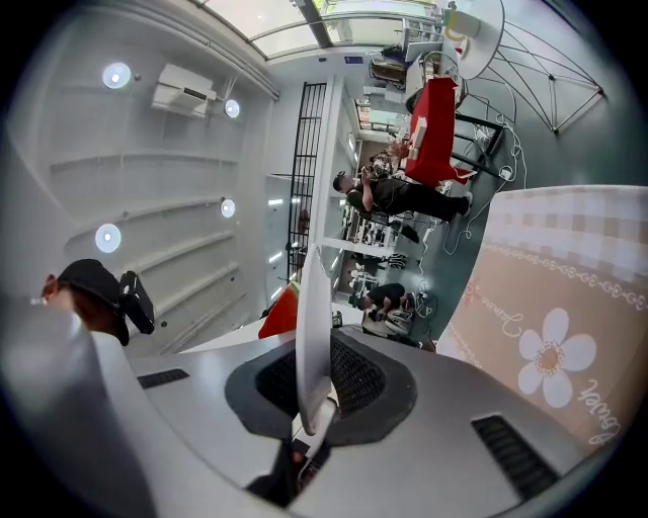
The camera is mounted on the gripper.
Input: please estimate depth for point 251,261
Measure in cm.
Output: 646.5 centimeters
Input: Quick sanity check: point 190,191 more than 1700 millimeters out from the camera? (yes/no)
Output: Yes
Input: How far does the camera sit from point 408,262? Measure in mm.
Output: 3031 millimeters
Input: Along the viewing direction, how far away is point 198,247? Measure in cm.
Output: 456.9 centimeters
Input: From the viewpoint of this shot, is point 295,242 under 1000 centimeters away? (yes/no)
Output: Yes
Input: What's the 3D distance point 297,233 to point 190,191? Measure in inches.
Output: 153.0 inches
